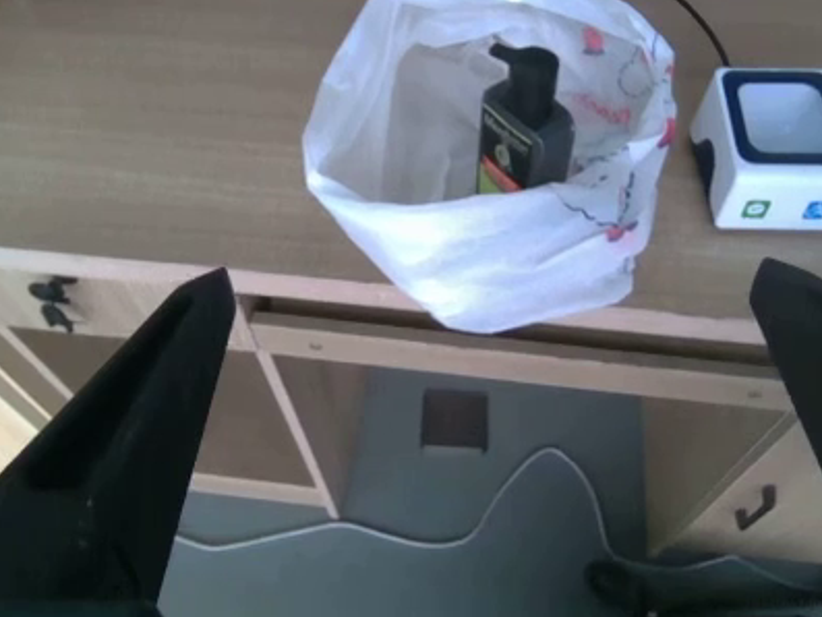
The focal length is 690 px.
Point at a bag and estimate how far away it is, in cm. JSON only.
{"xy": [512, 259], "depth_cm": 42.9}
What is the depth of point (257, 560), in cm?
108.6
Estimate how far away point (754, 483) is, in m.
0.764
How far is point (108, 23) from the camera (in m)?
0.668
